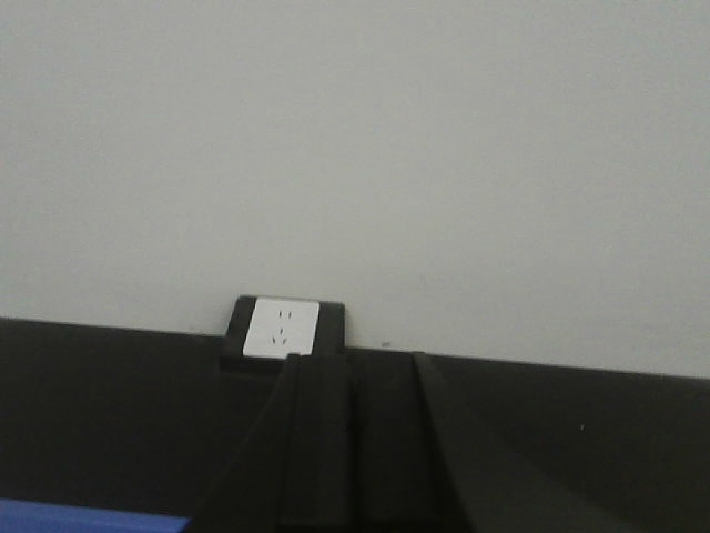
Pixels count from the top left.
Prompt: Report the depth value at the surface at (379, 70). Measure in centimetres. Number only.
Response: 64.8

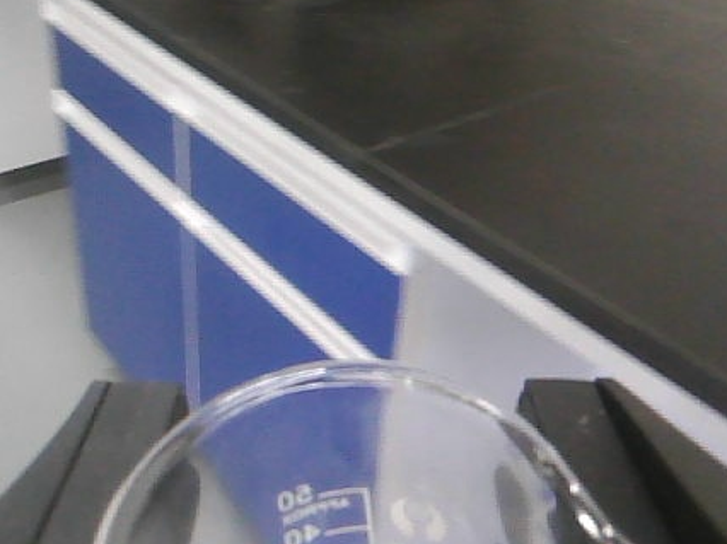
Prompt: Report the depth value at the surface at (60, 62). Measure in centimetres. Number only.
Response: 121.2

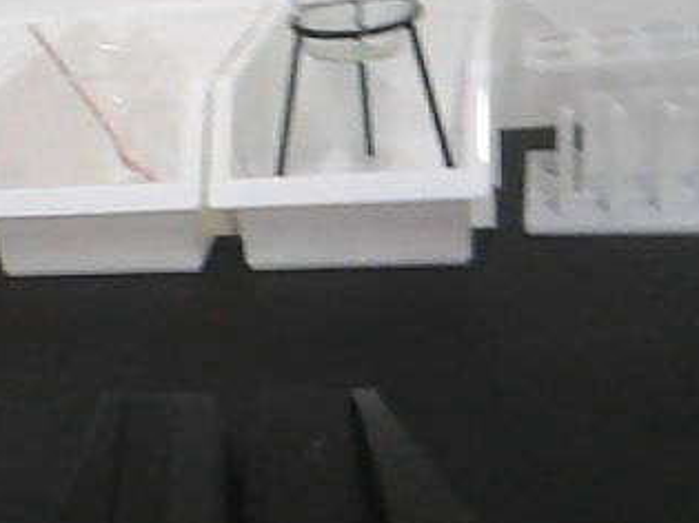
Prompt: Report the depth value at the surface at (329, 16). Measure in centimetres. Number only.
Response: 63.8

